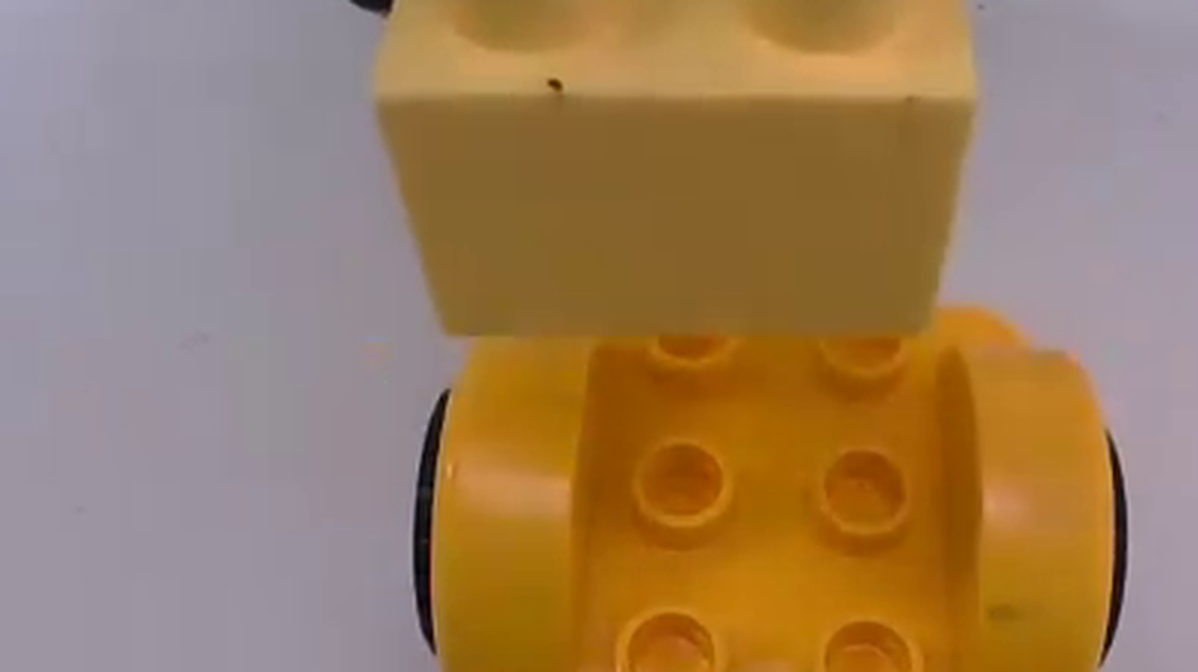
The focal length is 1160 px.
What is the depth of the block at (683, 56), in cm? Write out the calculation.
Real size ≈ 3.2 cm
Opposite edges: (379, 56), (972, 56)
Size in pixels = 972 - 379 = 593 px
Depth = focal length · real size / size in pixels = 1160 · 3.2 / 593 = 6.3 cm
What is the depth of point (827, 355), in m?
0.108
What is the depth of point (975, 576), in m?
0.094
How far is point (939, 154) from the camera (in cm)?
6.5
